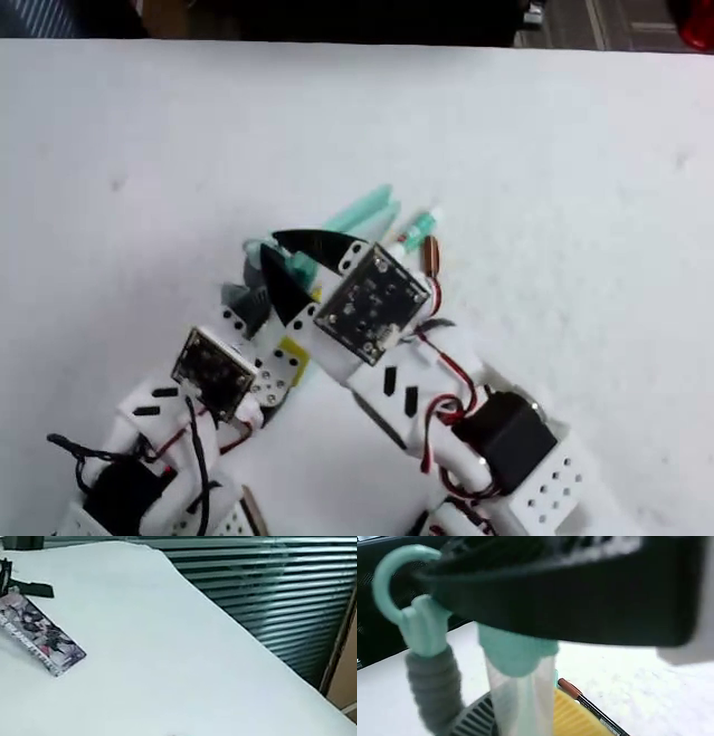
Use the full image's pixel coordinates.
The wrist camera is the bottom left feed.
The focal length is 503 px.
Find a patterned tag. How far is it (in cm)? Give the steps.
Position in the image: (33, 630)
Edges: (0, 598), (70, 666)
Size in the image = √((70 − 0)² + (666 − 598)²) = 98 px
Actual size ≈ 10.3 cm
Depth = focal length × actual size / size in the image = 503 × 10.3 / 98 = 52.9 cm
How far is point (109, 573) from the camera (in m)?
0.712
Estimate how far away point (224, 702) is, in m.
0.558
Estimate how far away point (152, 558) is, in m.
0.788
